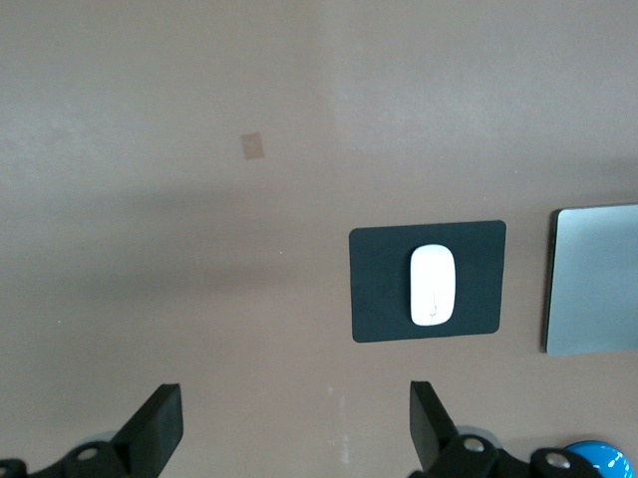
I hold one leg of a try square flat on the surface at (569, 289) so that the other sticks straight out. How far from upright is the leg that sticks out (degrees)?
Approx. 0°
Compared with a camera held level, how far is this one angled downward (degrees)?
Approx. 76°
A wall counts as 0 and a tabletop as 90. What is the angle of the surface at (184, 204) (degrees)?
Approx. 90°
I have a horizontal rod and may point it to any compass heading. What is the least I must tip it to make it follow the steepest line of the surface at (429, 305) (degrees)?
Approx. 1°
